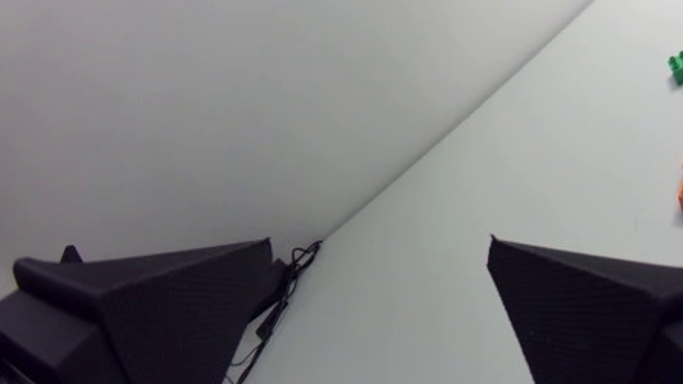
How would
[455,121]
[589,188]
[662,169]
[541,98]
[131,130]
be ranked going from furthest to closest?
[131,130] > [455,121] > [541,98] > [589,188] > [662,169]

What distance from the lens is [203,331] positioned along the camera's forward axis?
0.250 ft

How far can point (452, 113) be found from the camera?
74.1 centimetres

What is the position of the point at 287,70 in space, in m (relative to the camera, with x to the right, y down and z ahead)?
(-0.125, -0.268, 0.737)

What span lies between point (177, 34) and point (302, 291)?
0.67 meters

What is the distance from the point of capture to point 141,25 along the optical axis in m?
0.71

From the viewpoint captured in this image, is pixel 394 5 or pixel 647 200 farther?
pixel 394 5

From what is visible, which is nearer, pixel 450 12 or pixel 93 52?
pixel 450 12

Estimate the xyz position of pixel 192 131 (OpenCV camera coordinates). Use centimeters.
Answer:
(-38.2, -14.4, 81.8)

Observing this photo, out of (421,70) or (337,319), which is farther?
(421,70)

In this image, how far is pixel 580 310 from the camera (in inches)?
2.27

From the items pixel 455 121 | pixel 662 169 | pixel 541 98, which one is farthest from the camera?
pixel 455 121

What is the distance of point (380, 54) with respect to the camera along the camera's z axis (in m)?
0.70

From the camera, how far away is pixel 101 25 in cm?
71.5

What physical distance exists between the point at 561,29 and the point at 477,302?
69.3 cm

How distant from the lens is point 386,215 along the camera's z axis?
0.69m

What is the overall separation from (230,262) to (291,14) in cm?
72.6

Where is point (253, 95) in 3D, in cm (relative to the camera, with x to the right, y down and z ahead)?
(-20.7, -22.0, 76.6)

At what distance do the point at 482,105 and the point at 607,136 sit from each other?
16.48 inches

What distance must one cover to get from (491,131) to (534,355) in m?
0.56

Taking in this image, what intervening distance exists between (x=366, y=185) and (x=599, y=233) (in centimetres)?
61.6

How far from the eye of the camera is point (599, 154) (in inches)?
11.75

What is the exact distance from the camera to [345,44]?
70.2 centimetres
